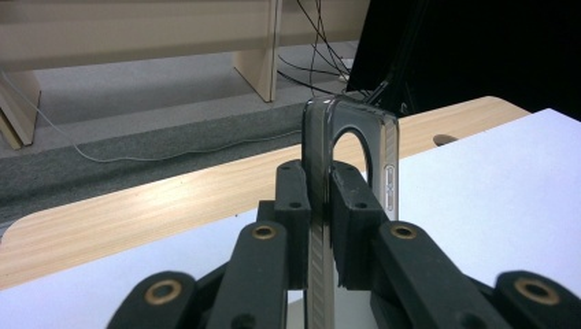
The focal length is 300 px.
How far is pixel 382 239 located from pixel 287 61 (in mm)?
2230

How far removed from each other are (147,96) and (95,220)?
5.268 ft

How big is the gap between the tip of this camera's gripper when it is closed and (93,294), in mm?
212

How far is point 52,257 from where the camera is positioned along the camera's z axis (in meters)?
0.262

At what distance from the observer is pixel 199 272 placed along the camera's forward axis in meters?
0.244

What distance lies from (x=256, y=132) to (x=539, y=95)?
114.1cm

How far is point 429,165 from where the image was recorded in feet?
1.234

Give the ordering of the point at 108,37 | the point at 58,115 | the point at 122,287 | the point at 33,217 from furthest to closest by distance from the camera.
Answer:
the point at 58,115, the point at 108,37, the point at 33,217, the point at 122,287

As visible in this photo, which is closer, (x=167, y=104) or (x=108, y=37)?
(x=108, y=37)

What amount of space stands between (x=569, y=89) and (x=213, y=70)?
182.7 cm

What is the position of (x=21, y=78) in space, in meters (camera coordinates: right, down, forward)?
(-1.275, -0.408, 1.399)

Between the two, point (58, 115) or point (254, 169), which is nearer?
point (254, 169)

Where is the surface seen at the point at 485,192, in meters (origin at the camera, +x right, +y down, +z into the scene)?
(0.230, 0.033, 0.348)

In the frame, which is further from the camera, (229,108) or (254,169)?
(229,108)

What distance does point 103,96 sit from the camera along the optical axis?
1671 mm

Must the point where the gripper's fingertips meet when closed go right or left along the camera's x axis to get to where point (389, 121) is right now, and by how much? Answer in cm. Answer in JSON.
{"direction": "right", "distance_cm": 3.1}

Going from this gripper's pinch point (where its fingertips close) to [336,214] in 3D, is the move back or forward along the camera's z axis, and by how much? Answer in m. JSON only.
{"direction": "back", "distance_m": 0.024}

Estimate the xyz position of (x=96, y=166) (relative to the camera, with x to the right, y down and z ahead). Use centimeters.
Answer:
(-82.6, 0.7, 126.0)

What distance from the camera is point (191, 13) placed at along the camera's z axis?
1295 mm

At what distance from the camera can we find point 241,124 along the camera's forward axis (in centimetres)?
158.3

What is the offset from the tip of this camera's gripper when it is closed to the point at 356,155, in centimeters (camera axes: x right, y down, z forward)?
(8.1, -2.0, 29.3)

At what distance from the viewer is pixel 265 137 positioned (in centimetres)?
151.1

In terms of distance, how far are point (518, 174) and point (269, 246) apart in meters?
0.431

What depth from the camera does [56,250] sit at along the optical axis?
268 mm

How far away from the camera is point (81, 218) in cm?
29.6

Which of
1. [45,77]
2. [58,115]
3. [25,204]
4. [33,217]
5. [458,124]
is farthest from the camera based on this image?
[45,77]

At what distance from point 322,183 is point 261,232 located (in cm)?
3.5
